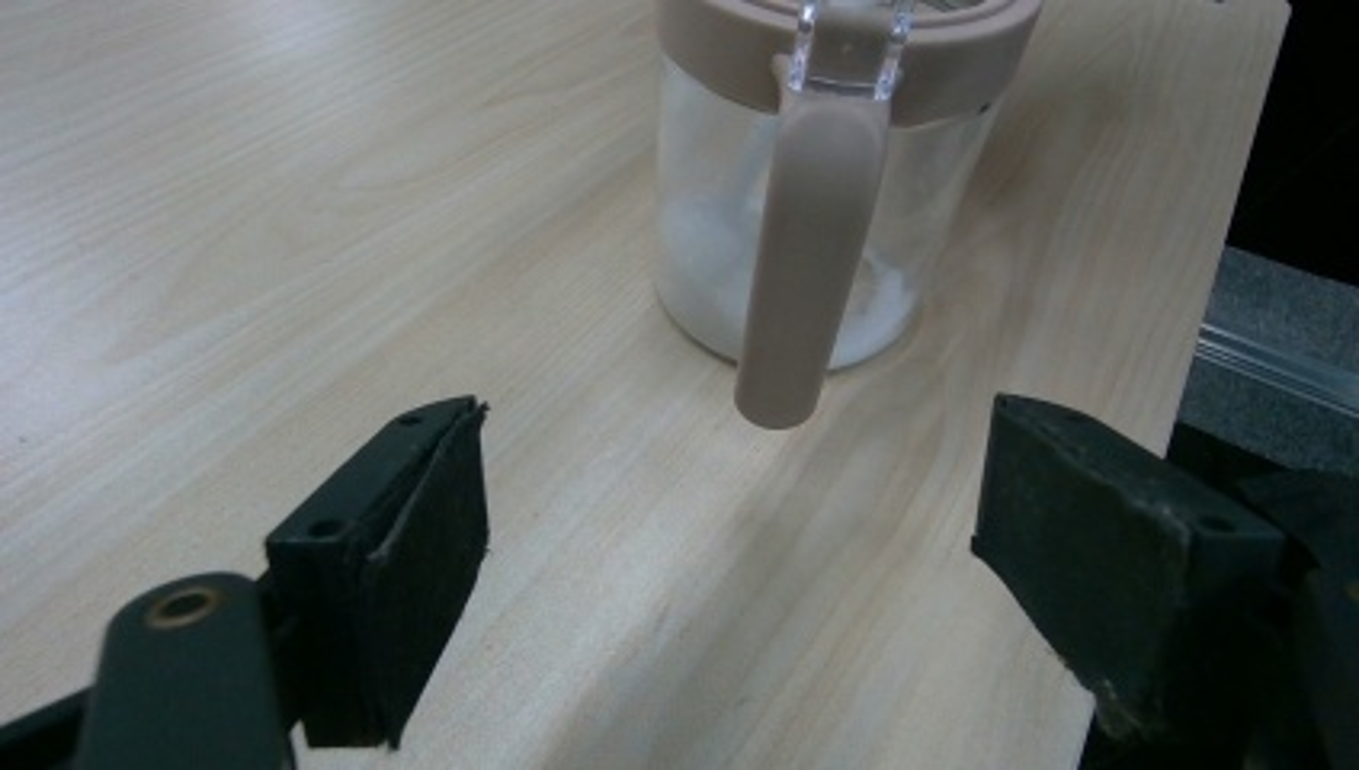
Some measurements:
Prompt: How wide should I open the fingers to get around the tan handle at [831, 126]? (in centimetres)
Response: Roughly 1.8cm

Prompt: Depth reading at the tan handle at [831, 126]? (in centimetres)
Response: Roughly 11.1cm

